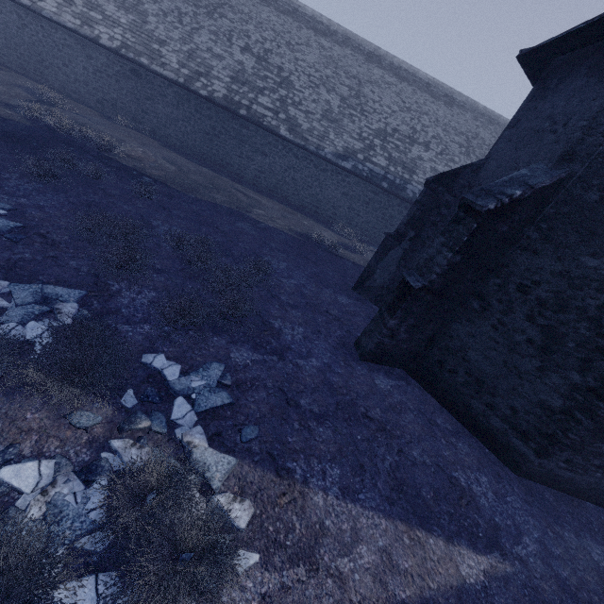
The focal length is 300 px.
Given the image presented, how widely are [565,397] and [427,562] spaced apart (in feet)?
13.0

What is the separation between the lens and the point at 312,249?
12180 mm

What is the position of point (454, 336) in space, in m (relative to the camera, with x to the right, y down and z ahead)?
(3.45, 0.78, 6.84)

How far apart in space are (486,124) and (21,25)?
25.1 metres

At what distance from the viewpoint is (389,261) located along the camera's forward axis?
9688 mm

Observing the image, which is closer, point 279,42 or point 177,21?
point 177,21

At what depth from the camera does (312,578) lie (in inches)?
134

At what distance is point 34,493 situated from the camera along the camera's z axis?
2.98m

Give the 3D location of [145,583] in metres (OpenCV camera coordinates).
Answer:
(-1.43, 2.57, 2.76)

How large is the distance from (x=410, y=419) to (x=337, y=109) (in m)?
16.3

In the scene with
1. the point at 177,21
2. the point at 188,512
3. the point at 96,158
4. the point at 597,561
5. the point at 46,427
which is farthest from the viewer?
the point at 177,21

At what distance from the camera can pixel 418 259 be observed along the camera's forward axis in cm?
923

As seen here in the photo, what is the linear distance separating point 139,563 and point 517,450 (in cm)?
692

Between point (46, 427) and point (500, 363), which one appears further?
point (500, 363)

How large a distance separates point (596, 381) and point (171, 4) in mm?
22743

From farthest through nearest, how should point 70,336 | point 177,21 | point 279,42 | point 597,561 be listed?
point 279,42 > point 177,21 > point 597,561 > point 70,336

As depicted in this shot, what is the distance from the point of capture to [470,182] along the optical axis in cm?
809

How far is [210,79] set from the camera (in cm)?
1486

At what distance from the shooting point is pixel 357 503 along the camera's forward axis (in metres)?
4.35

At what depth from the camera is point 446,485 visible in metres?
5.30

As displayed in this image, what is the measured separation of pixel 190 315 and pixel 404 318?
4.50 metres

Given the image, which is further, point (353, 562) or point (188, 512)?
point (353, 562)

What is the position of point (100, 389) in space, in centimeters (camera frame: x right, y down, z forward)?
(-258, 112, 387)
